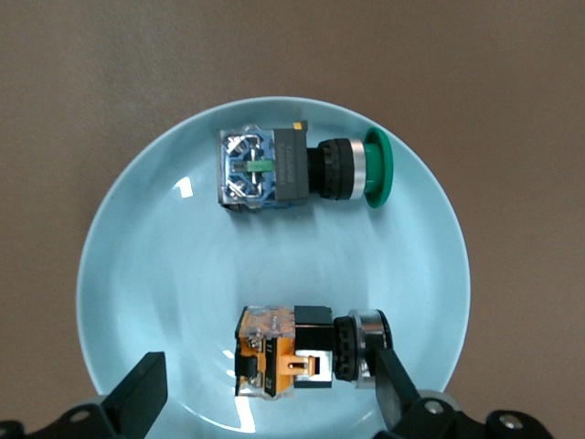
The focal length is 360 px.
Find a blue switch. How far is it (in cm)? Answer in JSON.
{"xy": [283, 169], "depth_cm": 15.5}
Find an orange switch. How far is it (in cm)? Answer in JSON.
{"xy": [292, 361], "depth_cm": 14.7}
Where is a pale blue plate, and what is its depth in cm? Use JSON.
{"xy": [137, 302], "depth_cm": 17.0}
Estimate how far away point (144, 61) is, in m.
0.178
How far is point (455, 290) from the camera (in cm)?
18.5
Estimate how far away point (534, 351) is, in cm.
20.7
